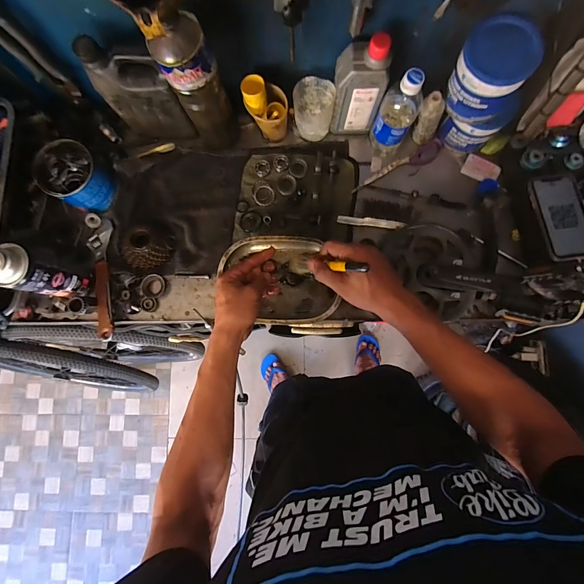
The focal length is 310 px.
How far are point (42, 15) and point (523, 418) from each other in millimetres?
807

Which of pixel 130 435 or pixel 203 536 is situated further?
pixel 130 435

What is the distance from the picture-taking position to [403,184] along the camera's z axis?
0.62 m

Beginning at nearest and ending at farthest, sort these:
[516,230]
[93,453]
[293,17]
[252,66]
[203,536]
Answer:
[203,536], [293,17], [252,66], [516,230], [93,453]

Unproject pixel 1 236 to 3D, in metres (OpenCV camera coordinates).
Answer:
(-0.481, -0.092, 0.522)

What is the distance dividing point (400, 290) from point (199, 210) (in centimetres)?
41.1

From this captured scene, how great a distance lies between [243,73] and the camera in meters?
0.53

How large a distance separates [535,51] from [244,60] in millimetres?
426

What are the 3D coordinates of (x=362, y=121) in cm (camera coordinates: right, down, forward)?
(13.1, -32.0, 59.0)

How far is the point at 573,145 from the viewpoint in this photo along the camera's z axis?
1.819 ft

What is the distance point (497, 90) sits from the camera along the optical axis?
0.45 meters

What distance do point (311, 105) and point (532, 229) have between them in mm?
456

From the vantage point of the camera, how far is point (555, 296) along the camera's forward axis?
0.50 metres

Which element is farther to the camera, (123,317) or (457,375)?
(123,317)

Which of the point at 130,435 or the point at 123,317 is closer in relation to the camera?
the point at 123,317

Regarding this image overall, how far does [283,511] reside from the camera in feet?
0.82

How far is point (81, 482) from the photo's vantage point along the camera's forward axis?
4.505 feet

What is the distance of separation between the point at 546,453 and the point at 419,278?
291mm

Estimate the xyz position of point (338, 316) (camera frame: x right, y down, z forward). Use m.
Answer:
(0.084, 0.043, 0.570)

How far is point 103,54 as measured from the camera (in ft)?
1.51

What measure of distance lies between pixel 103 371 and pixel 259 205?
0.97 metres

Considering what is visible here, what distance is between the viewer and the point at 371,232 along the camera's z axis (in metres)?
0.60

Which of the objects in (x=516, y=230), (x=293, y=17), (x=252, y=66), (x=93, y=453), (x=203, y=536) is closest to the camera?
(x=203, y=536)
